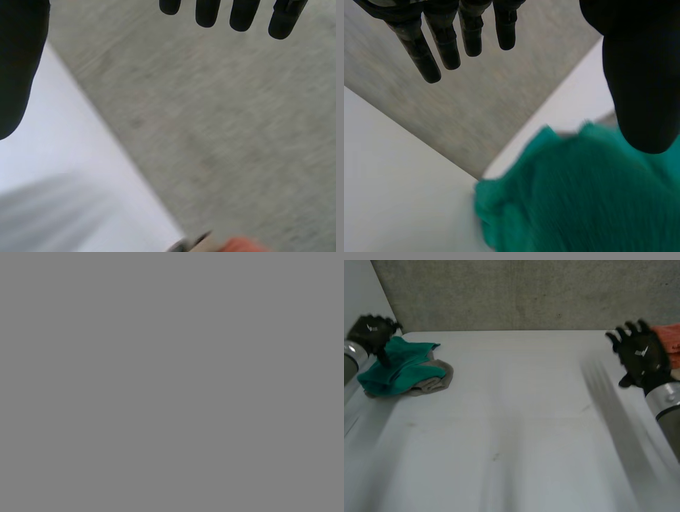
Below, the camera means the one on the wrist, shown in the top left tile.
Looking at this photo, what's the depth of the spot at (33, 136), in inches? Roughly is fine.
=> From the lens, the spot at (33, 136) is about 14 in away.
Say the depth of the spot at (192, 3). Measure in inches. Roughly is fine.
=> The camera is separated from the spot at (192, 3) by 25 in.
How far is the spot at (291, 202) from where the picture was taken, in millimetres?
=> Looking through the camera, the spot at (291, 202) is about 599 mm away.
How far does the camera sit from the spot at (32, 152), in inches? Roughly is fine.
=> The depth of the spot at (32, 152) is 13 in.
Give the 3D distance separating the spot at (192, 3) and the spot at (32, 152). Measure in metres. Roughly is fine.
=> As the crow flies, the spot at (192, 3) to the spot at (32, 152) is 0.51 m.
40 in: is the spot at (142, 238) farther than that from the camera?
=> nope
